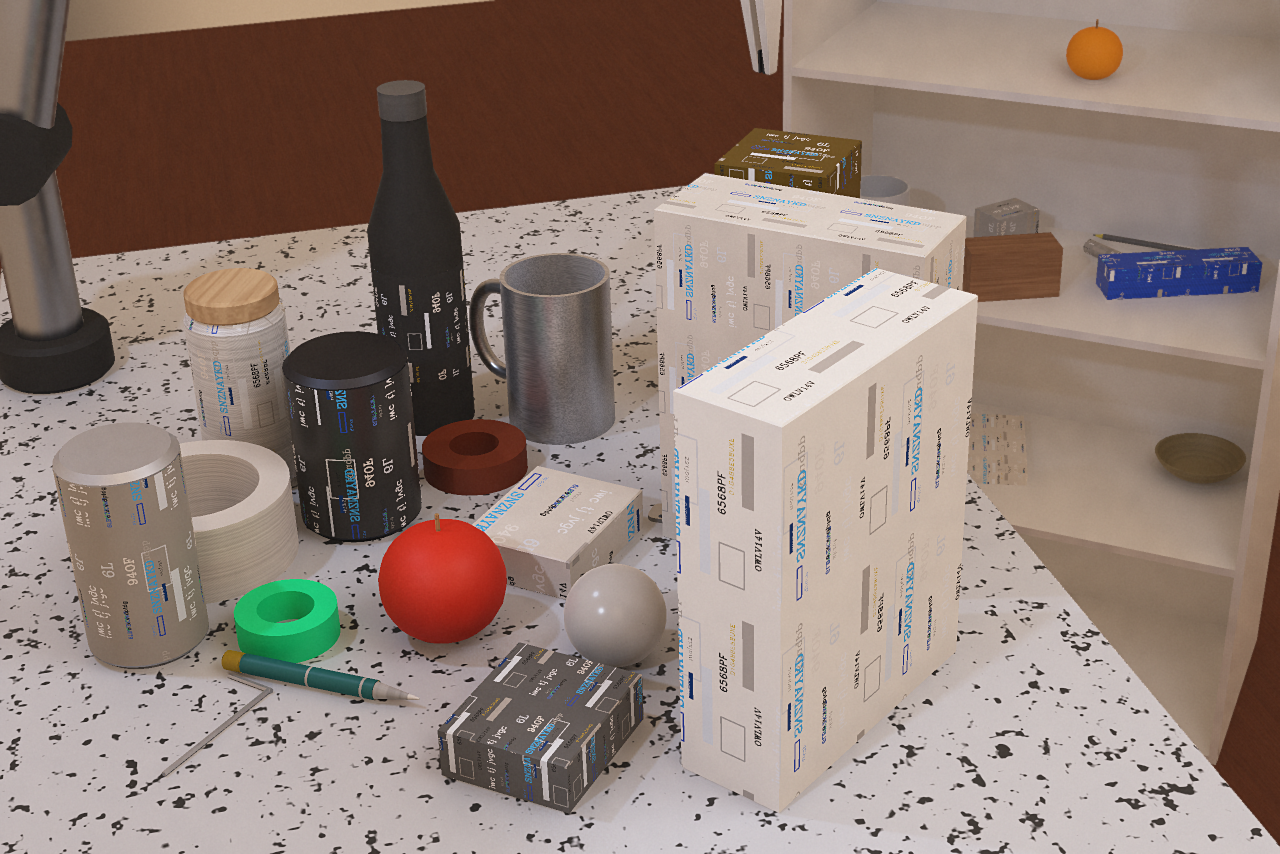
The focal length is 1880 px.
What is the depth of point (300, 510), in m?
1.171
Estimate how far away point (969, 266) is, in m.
2.229
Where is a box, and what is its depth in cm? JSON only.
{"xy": [820, 529], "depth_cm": 85.6}
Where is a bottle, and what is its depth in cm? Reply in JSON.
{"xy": [419, 263], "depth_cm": 119.4}
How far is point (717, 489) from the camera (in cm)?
84.3
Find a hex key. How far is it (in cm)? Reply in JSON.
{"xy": [226, 723], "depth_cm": 97.5}
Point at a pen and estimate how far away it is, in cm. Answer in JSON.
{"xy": [311, 676], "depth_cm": 99.9}
